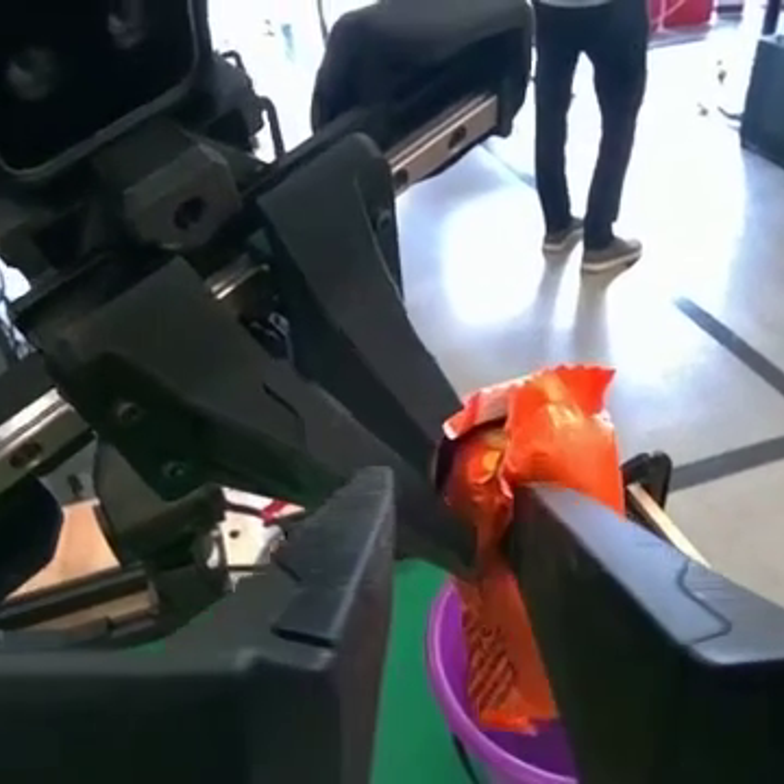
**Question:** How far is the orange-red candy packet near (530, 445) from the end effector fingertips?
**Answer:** 0.5 in

